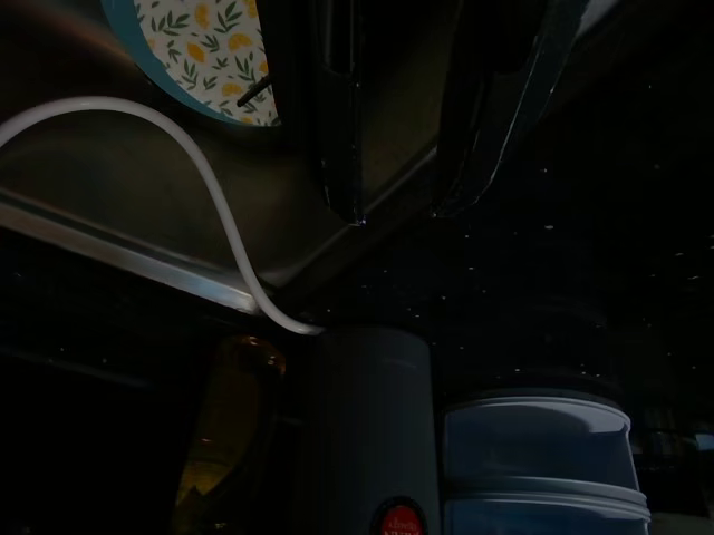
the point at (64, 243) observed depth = 36.7 cm
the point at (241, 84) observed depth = 43.1 cm
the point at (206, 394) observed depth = 43.9 cm
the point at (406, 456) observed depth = 34.6 cm
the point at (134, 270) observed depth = 39.4 cm
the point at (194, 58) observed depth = 40.8 cm
